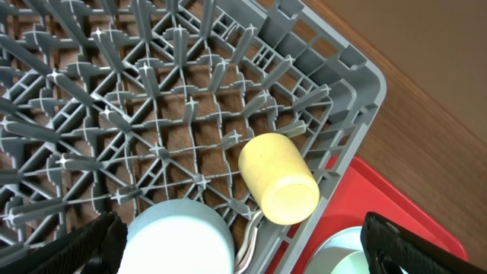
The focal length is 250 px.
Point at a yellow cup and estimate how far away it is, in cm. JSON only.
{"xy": [276, 173], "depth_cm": 22.8}
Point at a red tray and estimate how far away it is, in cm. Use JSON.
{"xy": [366, 194], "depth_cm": 37.2}
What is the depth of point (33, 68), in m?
0.265
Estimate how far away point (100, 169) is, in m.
0.275
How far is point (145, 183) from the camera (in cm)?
29.6
